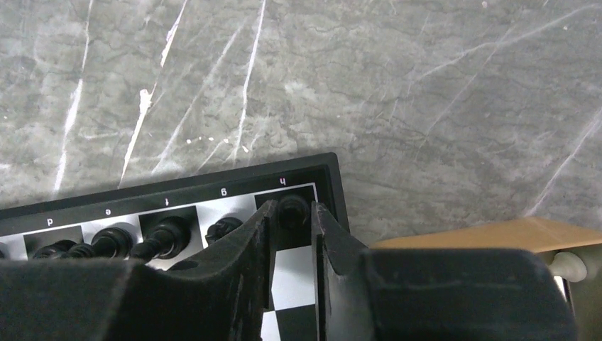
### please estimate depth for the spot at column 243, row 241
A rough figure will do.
Somewhere near 9 centimeters.

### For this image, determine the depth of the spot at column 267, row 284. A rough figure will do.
The depth is 12 centimeters.

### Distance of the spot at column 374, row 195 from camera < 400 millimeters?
yes

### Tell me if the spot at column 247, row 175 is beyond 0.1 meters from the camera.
yes

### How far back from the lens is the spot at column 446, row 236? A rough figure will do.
About 18 centimeters.

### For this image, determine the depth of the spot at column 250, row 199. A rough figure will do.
I'd estimate 16 centimeters.

